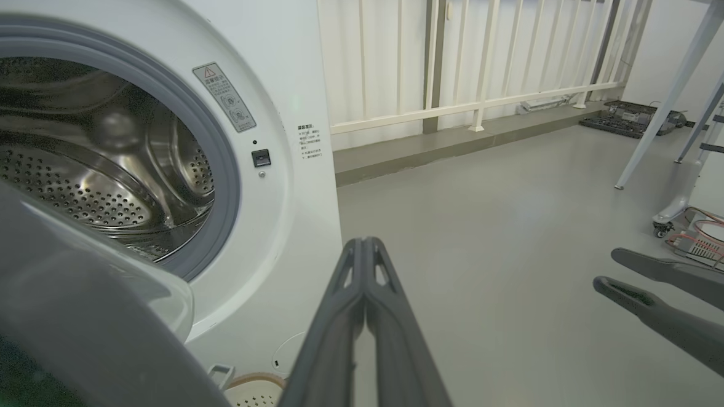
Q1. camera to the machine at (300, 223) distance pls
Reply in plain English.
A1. That's 44.3 centimetres.

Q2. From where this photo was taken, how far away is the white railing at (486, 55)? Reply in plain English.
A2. It's roughly 149.7 centimetres from the lens.

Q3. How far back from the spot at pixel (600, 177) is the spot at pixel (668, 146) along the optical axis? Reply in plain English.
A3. About 29.4 centimetres further away.

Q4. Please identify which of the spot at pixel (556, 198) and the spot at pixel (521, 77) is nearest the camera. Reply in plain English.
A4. Should be the spot at pixel (556, 198).

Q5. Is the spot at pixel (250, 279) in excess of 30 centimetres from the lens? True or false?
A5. True

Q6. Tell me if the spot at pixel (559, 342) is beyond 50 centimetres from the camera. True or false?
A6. True

